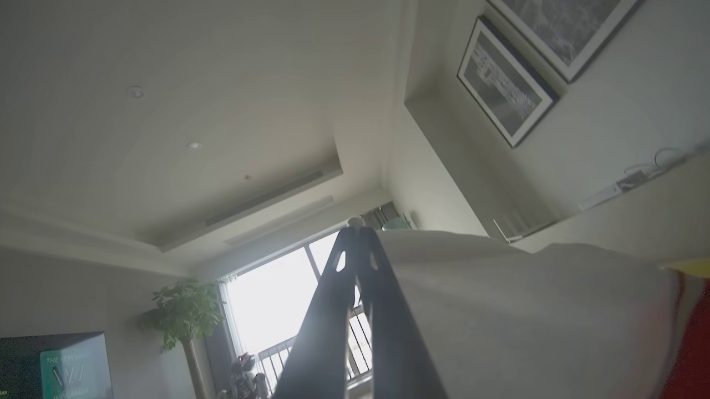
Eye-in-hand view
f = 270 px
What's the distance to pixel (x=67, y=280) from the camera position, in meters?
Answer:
1.782 meters.
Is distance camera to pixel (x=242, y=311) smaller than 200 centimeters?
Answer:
No.
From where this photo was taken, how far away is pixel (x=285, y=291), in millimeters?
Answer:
3078 millimeters.
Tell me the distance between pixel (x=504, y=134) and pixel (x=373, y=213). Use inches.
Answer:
79.9 inches.
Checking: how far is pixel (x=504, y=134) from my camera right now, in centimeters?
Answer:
150.3 centimeters.
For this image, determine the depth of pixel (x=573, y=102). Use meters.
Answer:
1.080 meters.
